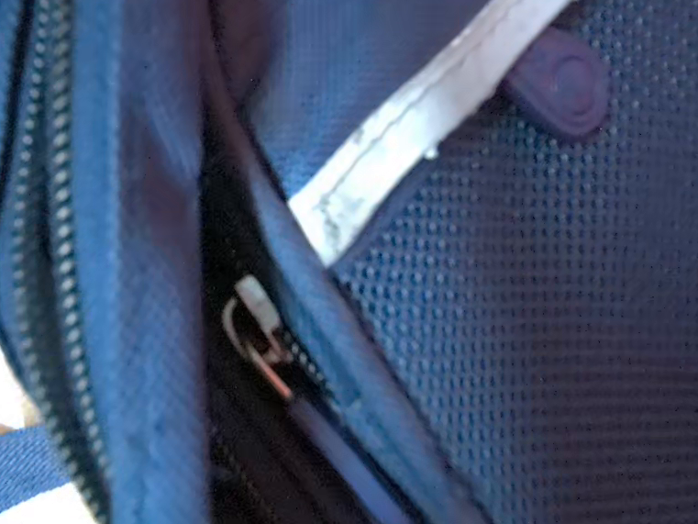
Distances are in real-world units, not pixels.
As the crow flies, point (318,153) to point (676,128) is 6 cm.
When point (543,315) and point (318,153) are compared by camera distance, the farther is point (543,315).
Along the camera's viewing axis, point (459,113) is 9 cm out.
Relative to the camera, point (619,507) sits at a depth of 11 cm.
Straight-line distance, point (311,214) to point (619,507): 6 cm.
